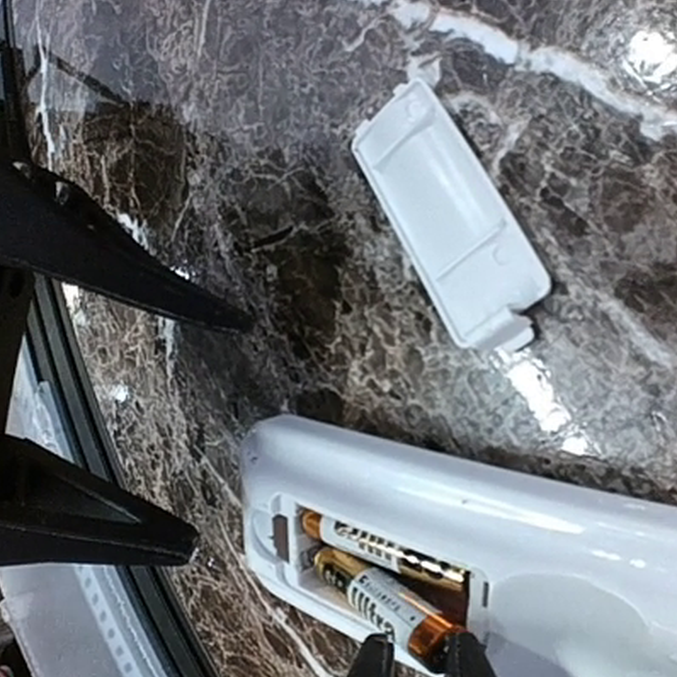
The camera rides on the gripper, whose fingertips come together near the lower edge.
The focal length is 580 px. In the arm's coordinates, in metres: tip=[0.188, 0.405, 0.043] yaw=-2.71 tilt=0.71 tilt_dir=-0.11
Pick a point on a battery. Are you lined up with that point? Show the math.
Battery: pixel (398, 614)
Spot straight below the gripper: (424, 654)
Gap right in the picture ≈ -0.008 m
Gap up in the picture ≈ 0.004 m
Picture right, in the arm's axes = (cos(yaw), sin(yaw)) = (cos(-2.71), sin(-2.71)) = (-0.908, -0.418)
Picture up, in the arm's axes = (-sin(yaw), cos(yaw)) = (0.418, -0.908)
Move = gap right × picture right + gap up × picture up = -0.008 × (-0.908, -0.418) + 0.004 × (0.418, -0.908) = (0.009, 0.000) m
New position = tip + move = (0.188, 0.405) + (0.009, 0.000) = (0.197, 0.405) m
Length of the move = √(0.009² + 0.000²) = 0.009 m
Lined up (within 0.02 m)? 0.009 < 0.02, so yes
